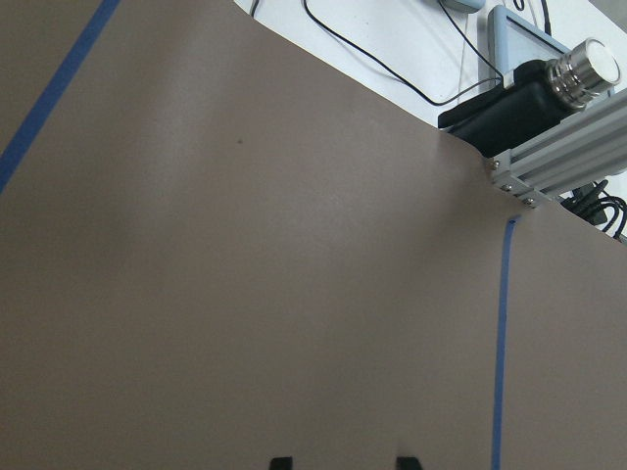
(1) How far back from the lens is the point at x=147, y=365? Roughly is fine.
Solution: about 27 centimetres
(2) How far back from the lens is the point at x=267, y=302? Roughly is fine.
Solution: about 31 centimetres
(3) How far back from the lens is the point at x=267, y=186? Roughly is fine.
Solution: about 34 centimetres
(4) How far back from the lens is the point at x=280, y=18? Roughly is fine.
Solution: about 55 centimetres
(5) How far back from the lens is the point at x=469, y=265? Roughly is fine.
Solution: about 42 centimetres
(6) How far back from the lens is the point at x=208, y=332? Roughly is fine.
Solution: about 29 centimetres
